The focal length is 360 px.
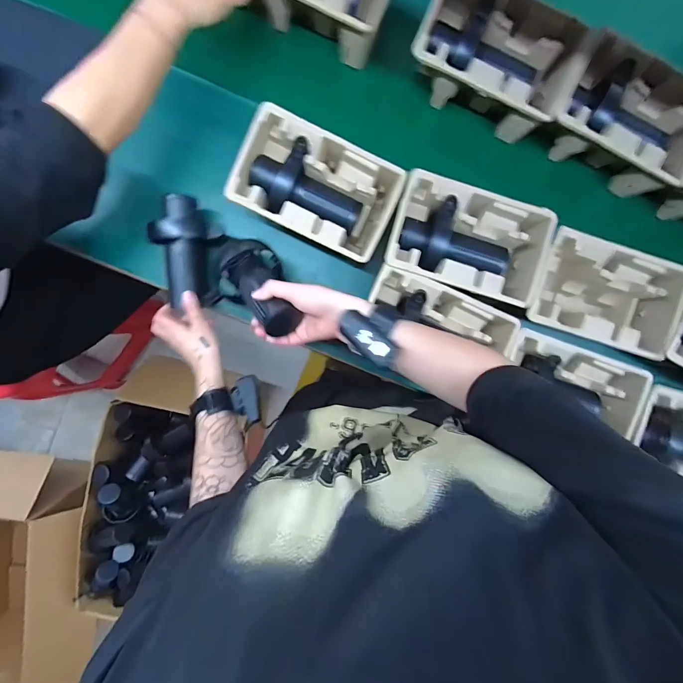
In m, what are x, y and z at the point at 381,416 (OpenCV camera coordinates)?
(0.047, 0.088, 0.419)

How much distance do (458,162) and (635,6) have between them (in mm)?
987

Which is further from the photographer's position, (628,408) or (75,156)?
(628,408)

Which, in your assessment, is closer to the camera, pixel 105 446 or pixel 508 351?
pixel 508 351

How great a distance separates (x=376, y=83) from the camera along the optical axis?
753 millimetres

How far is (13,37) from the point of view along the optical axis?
0.631 meters

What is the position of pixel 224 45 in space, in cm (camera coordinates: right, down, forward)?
(-22.7, -57.3, 69.5)

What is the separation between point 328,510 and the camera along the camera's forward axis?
0.253 metres

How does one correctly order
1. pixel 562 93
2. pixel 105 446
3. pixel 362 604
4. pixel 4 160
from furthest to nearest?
pixel 105 446 > pixel 562 93 > pixel 4 160 > pixel 362 604

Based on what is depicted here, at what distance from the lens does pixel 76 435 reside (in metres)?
1.383

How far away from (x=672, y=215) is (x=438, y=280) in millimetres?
451

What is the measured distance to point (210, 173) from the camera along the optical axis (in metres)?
0.692

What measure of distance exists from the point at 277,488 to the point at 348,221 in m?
0.395

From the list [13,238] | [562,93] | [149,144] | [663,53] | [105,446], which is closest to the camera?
[13,238]

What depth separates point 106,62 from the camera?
432 mm

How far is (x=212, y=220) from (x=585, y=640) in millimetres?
586

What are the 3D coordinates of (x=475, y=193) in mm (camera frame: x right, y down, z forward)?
(198, -218, 529)

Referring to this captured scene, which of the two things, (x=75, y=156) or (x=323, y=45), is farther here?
(x=323, y=45)

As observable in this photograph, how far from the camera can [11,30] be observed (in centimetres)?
62.5

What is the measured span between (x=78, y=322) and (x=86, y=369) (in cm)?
73.9

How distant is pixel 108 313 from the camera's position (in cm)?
78.4

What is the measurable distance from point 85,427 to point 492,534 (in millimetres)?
1610

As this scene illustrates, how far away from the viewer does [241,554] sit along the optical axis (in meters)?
0.235
